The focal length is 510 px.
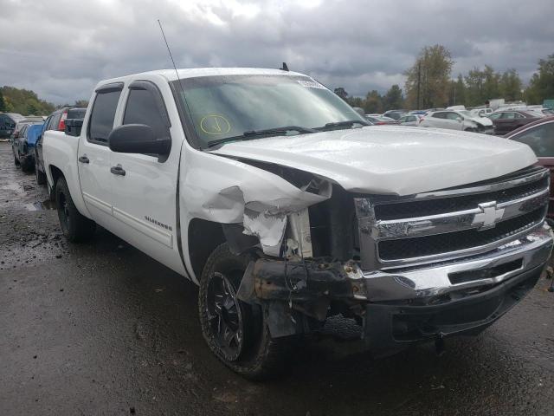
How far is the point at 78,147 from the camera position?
18.1ft

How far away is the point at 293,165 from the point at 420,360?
5.51 feet

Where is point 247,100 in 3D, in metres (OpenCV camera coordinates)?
(-0.22, -0.80, 3.86)

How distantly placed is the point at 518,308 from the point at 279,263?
2628mm

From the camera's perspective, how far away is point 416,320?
2.53 m

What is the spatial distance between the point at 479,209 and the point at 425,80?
82664 mm

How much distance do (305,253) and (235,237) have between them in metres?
0.48

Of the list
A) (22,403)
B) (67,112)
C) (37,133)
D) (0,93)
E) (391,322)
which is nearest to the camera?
(391,322)

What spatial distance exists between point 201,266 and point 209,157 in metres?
0.82

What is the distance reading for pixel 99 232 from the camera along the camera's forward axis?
287 inches

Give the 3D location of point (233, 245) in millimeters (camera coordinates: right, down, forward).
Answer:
(-246, 211, 2889)

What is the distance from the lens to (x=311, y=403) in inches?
116

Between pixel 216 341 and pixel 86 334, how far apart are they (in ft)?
4.08

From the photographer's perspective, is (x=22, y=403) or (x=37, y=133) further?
(x=37, y=133)

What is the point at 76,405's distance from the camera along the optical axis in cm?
302

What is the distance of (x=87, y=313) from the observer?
173 inches

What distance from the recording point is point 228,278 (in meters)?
3.11

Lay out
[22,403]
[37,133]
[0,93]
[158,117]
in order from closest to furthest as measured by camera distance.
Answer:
[22,403]
[158,117]
[37,133]
[0,93]

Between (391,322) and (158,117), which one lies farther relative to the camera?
(158,117)

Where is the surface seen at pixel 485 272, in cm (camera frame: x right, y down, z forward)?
(107, 33, 264)

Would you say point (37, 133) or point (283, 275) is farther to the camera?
point (37, 133)

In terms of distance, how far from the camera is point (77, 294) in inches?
192

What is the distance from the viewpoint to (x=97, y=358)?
141 inches
